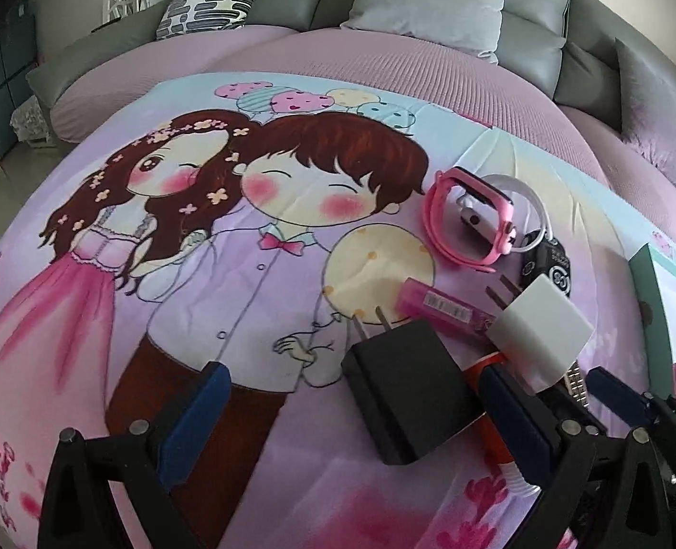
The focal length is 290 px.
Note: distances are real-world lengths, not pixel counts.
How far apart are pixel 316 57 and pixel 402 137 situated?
0.303 metres

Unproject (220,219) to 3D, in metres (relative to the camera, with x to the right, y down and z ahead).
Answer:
(-0.072, -0.034, 0.167)

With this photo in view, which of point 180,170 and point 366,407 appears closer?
point 366,407

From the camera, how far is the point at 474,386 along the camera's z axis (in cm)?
10.3

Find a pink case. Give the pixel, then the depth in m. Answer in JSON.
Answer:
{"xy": [442, 306], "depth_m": 0.140}

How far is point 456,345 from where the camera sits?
0.136m

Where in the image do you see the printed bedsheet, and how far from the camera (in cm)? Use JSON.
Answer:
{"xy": [172, 287], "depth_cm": 14.0}

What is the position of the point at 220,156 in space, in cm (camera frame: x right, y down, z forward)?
(-9.0, -9.0, 19.8)

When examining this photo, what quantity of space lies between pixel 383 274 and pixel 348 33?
65.0 cm

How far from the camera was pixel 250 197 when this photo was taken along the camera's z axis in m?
0.178

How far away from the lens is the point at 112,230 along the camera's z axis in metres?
0.156

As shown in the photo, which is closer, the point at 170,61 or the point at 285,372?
the point at 285,372

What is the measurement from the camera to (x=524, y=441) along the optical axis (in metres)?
0.065

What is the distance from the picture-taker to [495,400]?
87 mm

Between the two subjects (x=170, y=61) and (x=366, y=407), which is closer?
(x=366, y=407)

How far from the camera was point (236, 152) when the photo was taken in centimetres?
20.1

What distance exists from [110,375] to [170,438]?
0.086 m

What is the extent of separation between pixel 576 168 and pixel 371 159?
295 mm

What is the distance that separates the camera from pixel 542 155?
0.260 metres
